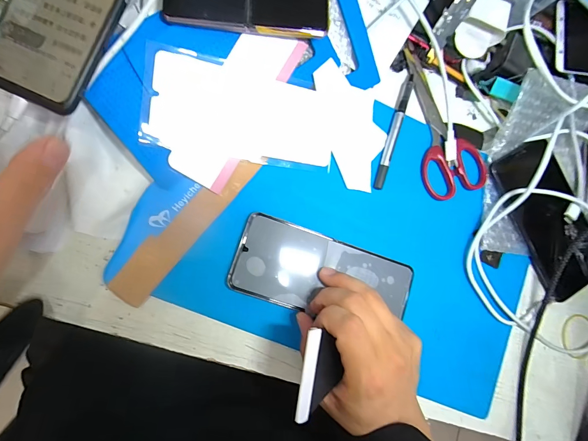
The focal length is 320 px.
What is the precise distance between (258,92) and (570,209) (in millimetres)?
332

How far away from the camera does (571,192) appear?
34.3 cm

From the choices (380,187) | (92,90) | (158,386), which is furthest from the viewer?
(158,386)

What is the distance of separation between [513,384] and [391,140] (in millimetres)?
273

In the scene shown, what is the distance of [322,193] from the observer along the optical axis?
0.31m

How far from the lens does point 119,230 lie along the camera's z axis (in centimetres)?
27.2

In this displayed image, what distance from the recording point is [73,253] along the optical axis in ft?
0.86

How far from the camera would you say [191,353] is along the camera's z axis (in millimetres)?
270

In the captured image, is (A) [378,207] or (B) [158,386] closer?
(A) [378,207]

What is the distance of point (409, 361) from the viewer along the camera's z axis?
0.23 m

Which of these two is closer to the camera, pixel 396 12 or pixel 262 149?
pixel 262 149

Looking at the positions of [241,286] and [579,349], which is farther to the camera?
[579,349]

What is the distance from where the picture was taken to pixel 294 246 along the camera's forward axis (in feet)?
0.93

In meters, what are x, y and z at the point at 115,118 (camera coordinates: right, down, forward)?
(-0.137, -0.078, 0.244)

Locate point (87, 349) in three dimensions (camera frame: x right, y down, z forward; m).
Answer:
(-0.267, 0.166, 0.412)

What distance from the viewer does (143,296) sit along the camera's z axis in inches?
10.48

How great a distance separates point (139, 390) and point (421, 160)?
421 millimetres

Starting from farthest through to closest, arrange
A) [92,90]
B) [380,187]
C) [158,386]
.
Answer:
[158,386], [380,187], [92,90]

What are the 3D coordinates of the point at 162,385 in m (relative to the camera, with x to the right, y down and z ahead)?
(-0.164, 0.205, 0.396)

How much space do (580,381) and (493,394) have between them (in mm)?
105

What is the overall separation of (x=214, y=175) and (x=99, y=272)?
0.12m

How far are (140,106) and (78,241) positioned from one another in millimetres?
122

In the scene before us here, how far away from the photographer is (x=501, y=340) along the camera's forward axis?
0.31m
